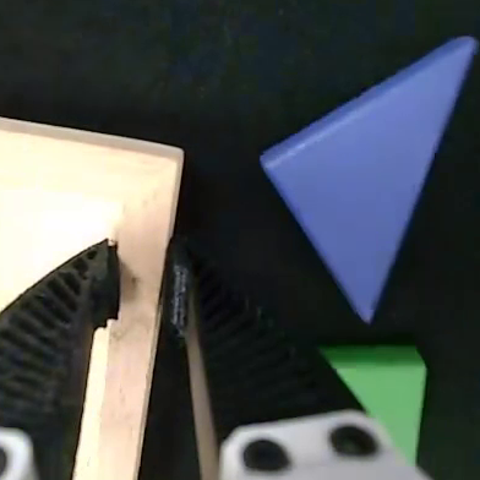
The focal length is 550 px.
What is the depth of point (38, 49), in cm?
12.3
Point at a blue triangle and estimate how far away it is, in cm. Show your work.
Pixel: (349, 174)
Edges: (299, 133), (423, 180)
Apparent size = √((423 − 299)² + (180 − 133)²) = 133 px
Physical size ≈ 2.9 cm
Depth = focal length × physical size / apparent size = 550 × 2.9 / 133 = 12.0 cm
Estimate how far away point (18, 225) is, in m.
0.133
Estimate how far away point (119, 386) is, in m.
0.131
